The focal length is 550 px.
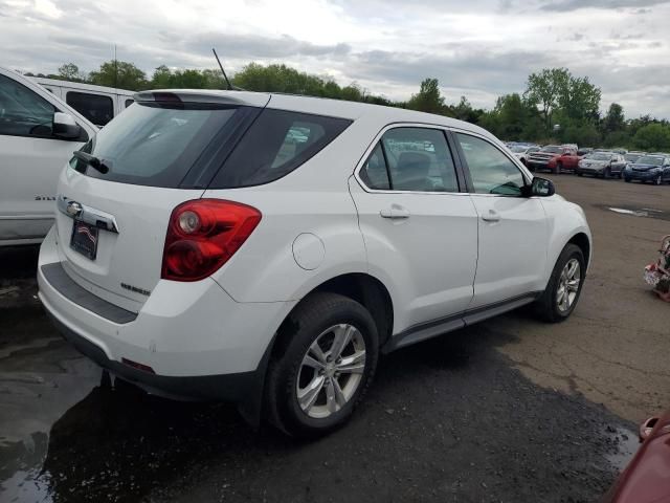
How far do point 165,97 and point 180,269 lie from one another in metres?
1.13

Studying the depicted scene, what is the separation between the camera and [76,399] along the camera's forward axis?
3.12 metres

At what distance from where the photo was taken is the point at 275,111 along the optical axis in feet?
8.91

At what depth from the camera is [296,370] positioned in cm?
261

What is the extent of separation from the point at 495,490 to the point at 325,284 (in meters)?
1.27

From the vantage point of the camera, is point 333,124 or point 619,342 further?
point 619,342

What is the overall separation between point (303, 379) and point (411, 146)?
1.54 metres

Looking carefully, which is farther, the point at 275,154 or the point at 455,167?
the point at 455,167

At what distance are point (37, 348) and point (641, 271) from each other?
719cm

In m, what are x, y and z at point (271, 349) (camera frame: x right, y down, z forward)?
(-0.29, 0.45, 2.54)

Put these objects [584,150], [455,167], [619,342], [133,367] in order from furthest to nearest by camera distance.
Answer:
1. [584,150]
2. [619,342]
3. [455,167]
4. [133,367]

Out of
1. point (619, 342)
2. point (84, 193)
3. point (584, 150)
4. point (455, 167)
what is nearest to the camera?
point (84, 193)

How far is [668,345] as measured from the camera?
4.64 m

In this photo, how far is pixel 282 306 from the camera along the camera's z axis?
2486mm

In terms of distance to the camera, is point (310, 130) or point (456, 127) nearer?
point (310, 130)

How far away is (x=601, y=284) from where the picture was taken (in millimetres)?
6586

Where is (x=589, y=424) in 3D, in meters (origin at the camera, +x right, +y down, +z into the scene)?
(1.51, 1.03, 3.26)

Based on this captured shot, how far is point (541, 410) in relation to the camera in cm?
338

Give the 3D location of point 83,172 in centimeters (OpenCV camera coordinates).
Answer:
(-136, -43, 298)

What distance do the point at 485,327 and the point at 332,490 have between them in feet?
8.85

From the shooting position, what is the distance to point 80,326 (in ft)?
8.53

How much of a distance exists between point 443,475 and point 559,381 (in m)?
1.56

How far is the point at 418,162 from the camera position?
3379mm
